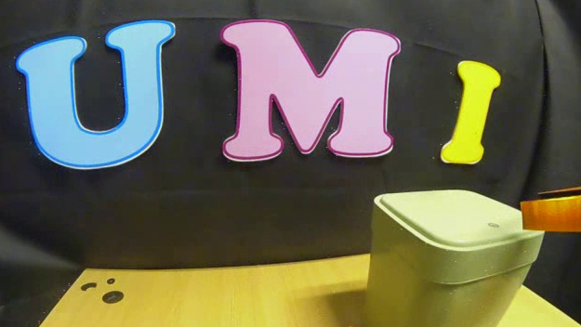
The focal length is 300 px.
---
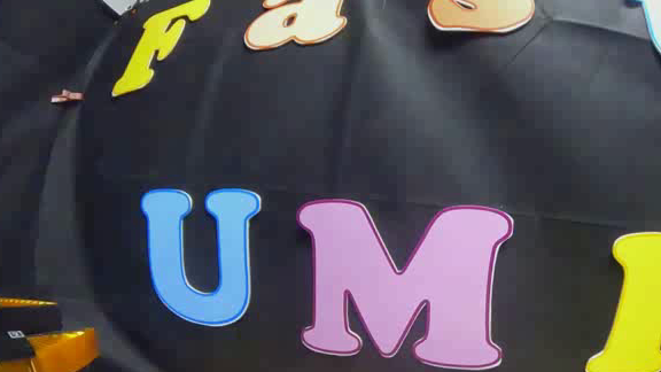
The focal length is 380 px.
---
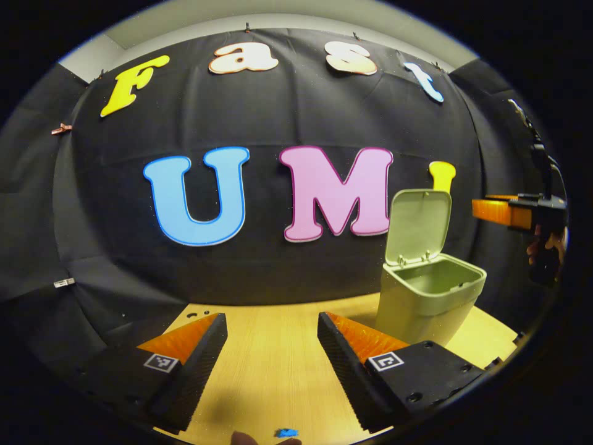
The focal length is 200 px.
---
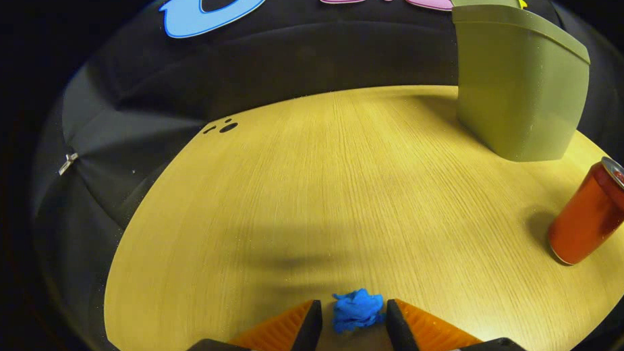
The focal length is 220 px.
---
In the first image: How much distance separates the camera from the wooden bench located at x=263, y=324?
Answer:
approx. 46.5 cm
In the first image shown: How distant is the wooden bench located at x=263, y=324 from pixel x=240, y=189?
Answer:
approx. 30.2 cm
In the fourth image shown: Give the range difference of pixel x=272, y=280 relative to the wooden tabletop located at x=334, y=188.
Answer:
approx. -7.8 cm
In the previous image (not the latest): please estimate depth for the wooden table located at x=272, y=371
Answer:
approx. 35.7 cm
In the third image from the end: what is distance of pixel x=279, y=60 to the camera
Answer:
approx. 68.1 cm
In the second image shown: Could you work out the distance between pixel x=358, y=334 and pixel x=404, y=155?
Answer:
approx. 32.9 cm
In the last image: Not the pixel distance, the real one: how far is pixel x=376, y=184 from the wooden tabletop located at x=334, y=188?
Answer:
approx. 4.7 cm
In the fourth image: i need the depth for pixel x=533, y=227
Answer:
approx. 12.6 cm
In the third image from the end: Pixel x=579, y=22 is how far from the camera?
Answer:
approx. 46.6 cm
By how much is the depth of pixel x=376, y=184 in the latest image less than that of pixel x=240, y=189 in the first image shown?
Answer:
34.5 cm
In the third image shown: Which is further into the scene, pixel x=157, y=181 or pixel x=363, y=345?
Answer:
pixel x=157, y=181
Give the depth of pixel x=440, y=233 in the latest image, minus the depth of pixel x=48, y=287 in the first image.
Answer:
-34.8 cm
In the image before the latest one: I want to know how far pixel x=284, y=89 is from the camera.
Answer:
approx. 47.7 cm
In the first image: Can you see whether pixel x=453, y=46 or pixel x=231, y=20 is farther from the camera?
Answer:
pixel x=453, y=46
